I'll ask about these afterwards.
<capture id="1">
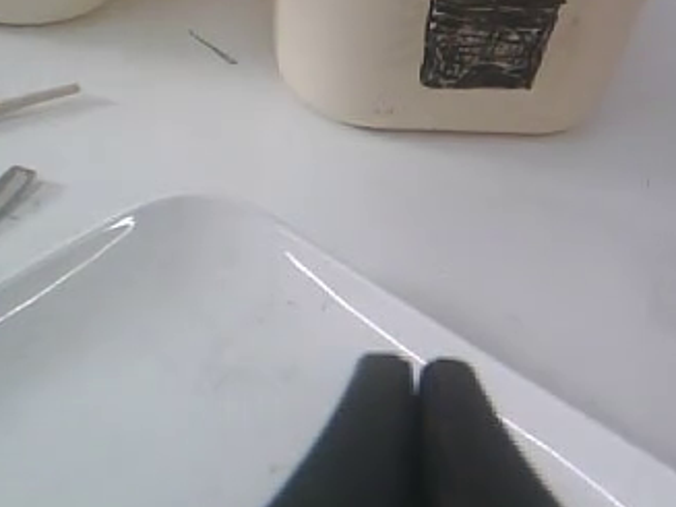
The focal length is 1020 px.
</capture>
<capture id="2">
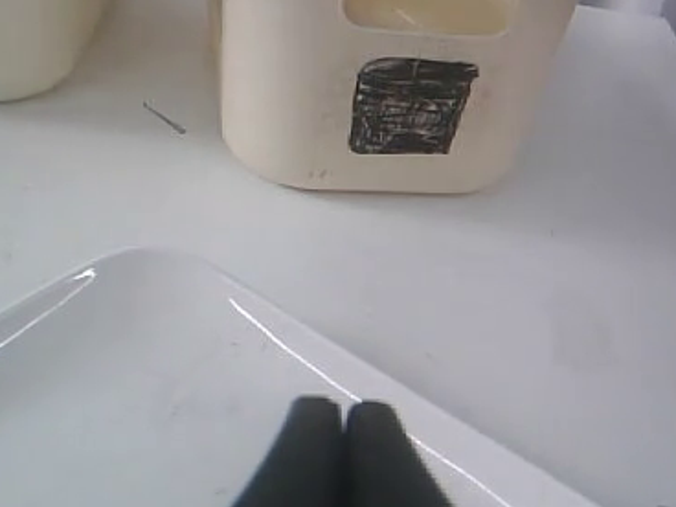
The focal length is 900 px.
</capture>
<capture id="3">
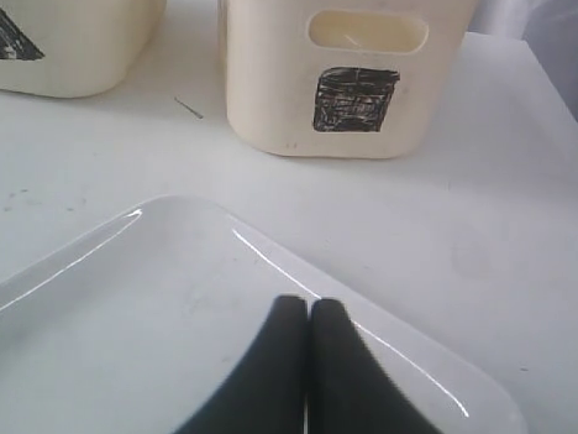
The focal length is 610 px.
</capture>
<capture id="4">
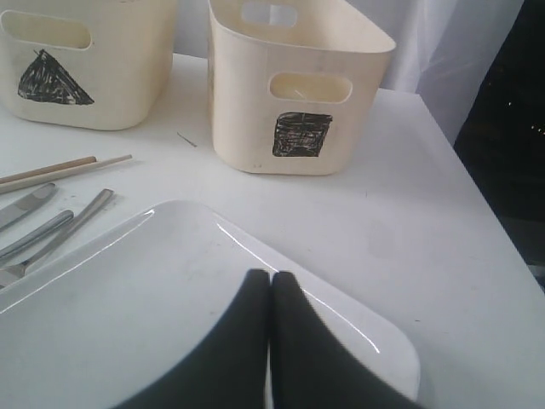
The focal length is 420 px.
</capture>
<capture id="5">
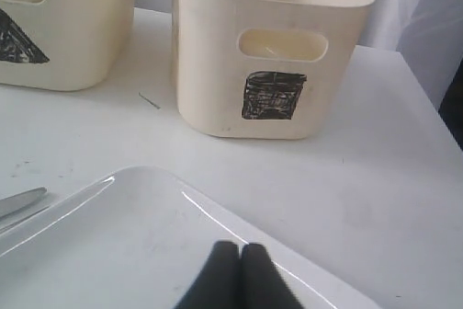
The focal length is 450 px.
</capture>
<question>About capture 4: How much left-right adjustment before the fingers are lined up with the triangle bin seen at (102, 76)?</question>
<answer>Laterally, the triangle bin seen at (102, 76) lies away from the gripper tips by 0.154 m left.</answer>
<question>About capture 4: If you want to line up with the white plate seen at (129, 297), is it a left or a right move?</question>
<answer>With the gripper as reference, the white plate seen at (129, 297) sits to the left.</answer>
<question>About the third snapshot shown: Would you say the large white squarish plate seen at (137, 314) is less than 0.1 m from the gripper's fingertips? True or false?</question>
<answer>False.</answer>
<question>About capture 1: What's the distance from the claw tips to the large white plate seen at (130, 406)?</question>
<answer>From the fingertips, the distance to the large white plate seen at (130, 406) comes to 0.198 m.</answer>
